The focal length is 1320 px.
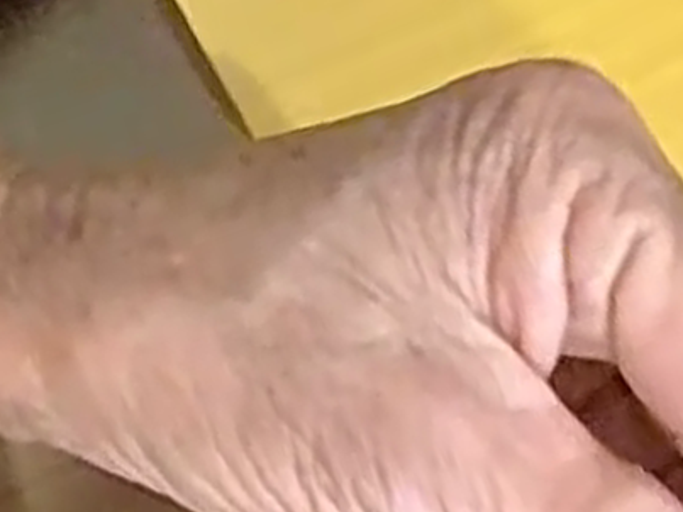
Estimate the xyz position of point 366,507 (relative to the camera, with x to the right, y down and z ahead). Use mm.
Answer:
(2, 30, 159)

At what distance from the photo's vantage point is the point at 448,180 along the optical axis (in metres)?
0.17

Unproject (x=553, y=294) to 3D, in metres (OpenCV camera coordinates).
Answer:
(0.025, 0.005, 0.168)

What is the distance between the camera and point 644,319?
164mm

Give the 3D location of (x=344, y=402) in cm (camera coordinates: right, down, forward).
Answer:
(0.0, 1.8, 16.1)

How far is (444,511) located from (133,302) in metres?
0.04

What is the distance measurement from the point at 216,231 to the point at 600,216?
0.05 m

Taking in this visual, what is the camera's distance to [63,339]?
0.17m

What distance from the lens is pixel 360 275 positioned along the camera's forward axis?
0.541 feet

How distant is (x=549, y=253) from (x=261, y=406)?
4.0 centimetres

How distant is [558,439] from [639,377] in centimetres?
1.2

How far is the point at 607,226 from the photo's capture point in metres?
0.17

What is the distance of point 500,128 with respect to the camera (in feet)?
0.55

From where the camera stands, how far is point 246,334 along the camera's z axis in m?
0.16

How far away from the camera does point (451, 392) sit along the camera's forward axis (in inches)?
6.46

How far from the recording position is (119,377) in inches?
6.56
